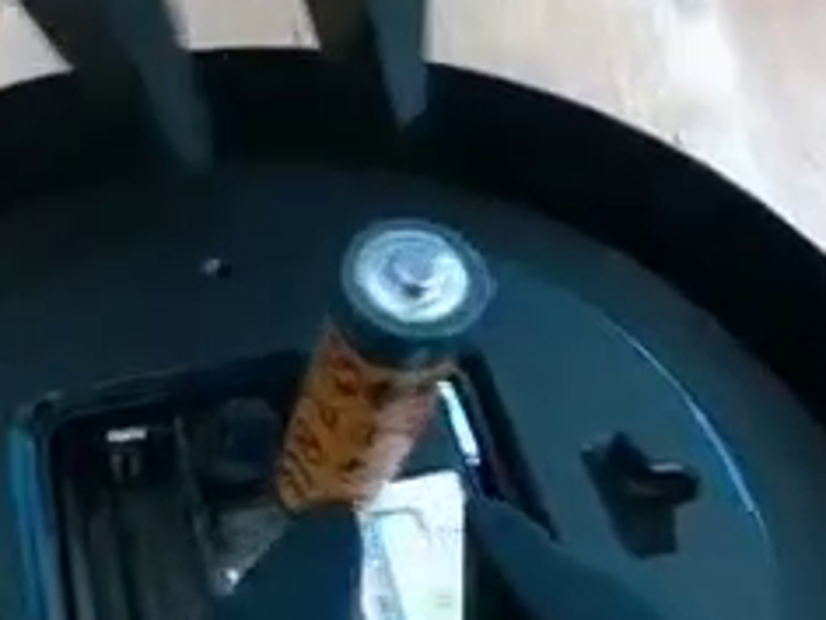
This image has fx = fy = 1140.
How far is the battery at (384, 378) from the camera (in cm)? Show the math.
Actual size ≈ 1.3 cm
Endpoints: (317, 344), (432, 402)
Size in pixels = √((432 - 317)² + (402 - 344)²) = 129 px
Distance from the camera = focal length × actual size / size in pixels = 1140 × 1.3 / 129 = 11.5 cm
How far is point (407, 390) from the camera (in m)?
0.116
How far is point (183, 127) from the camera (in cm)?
12.4
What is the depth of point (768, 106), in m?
0.263
